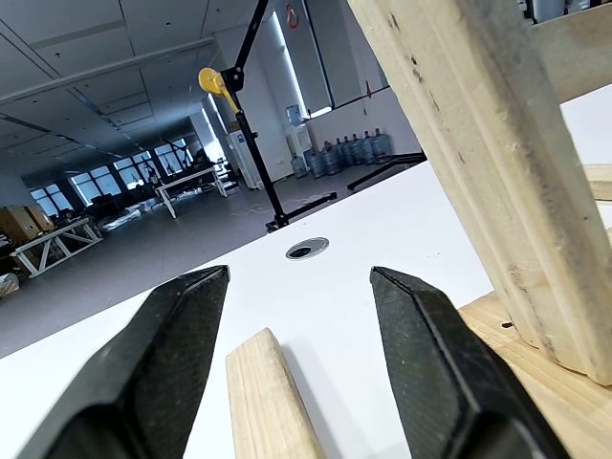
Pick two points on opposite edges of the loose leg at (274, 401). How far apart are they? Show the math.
Real span: about 3.7 cm
Endpoints: (232, 419), (298, 392)
Span in pixels = sqrt((298 - 232)^2 + (419 - 392)^2) = 71 px
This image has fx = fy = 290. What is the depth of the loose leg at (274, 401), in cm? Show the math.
Distance = focal length * real span / span in pixels = 290 * 3.7 / 71 = 15.1 cm
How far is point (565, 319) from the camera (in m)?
0.098
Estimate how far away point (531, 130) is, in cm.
7.5
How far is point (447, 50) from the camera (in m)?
0.075
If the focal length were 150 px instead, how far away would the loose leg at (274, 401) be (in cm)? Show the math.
Distance = focal length * real span / span in pixels = 150 * 3.7 / 71 = 7.8 cm
